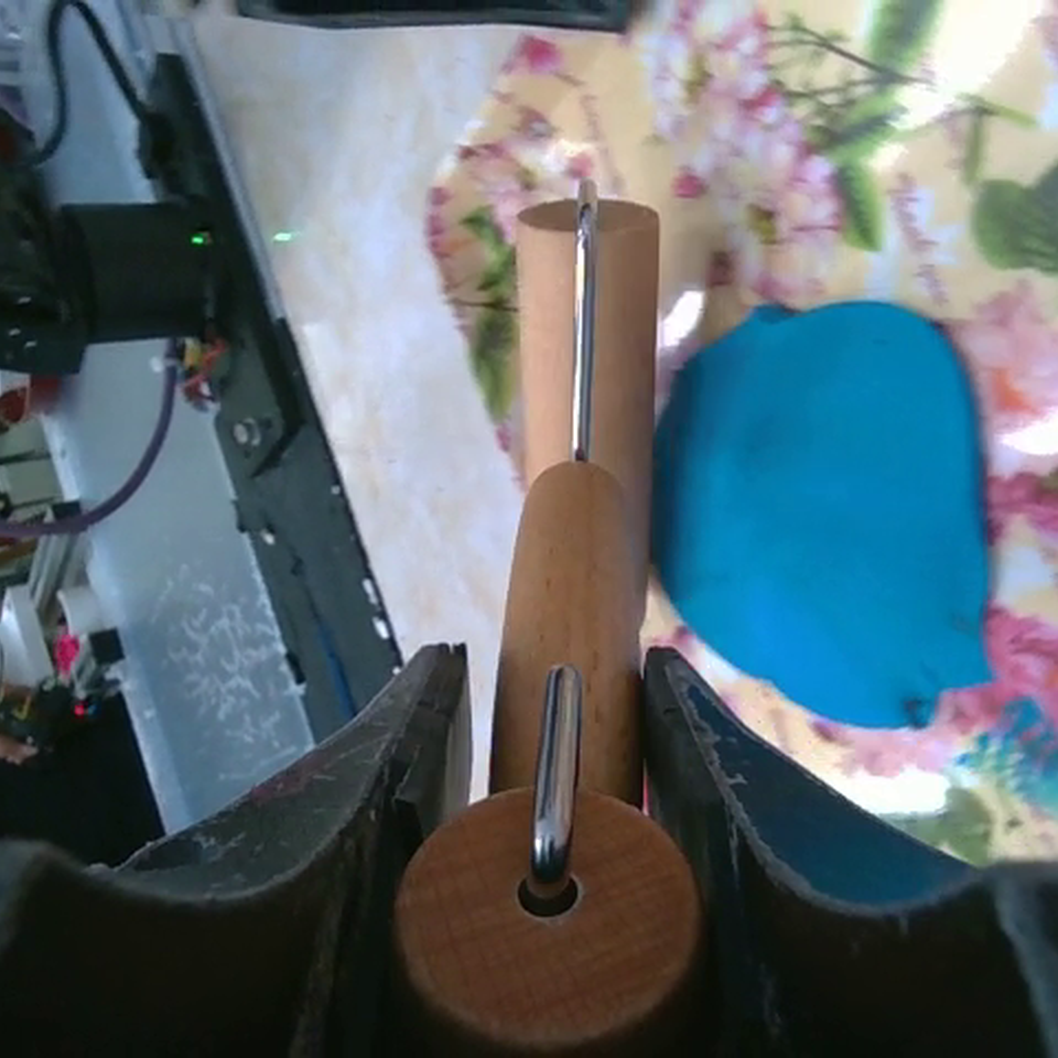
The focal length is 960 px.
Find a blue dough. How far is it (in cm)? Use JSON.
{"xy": [818, 457], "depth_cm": 20.3}
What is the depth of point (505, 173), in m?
0.266
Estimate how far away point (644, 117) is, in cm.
22.6
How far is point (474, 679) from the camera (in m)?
0.360
